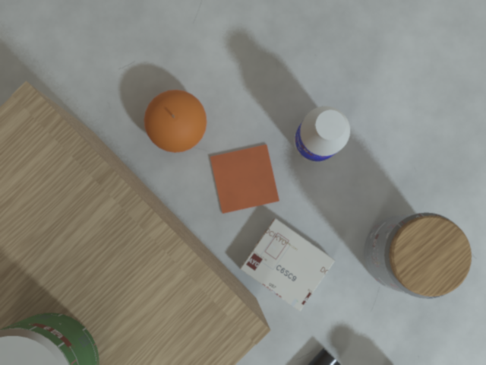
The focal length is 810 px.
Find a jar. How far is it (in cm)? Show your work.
Location: (418, 254)
Edge pixels: (417, 213), (417, 296)
Span in the image = 296 - 213 = 83 px
True span ≈ 8.2 cm
Distance = focal length * true span / span in the image = 810 * 8.2 / 83 = 80.0 cm
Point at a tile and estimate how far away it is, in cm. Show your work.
Location: (244, 179)
Edge pixels: (217, 185), (272, 172)
Span in the image = sqrt((272 - 217)^2 + (185 - 172)^2) = 57 px
True span ≈ 6.5 cm
Distance = focal length * true span / span in the image = 810 * 6.5 / 57 = 92.4 cm
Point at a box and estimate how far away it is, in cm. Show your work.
Location: (287, 264)
Edge pixels: (256, 243), (317, 285)
Span in the image = sqrt((317 - 256)^2 + (285 - 243)^2) = 74 px
True span ≈ 8.2 cm
Distance = focal length * true span / span in the image = 810 * 8.2 / 74 = 89.8 cm
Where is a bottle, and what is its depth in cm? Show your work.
Location: (321, 134)
Edge pixels: (305, 118), (338, 151)
Span in the image = sqrt((338 - 305)^2 + (151 - 118)^2) = 47 px
True span ≈ 4.8 cm
Distance = focal length * true span / span in the image = 810 * 4.8 / 47 = 82.7 cm
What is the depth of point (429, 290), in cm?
77.6
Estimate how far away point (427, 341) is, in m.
0.919
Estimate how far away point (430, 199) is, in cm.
93.0
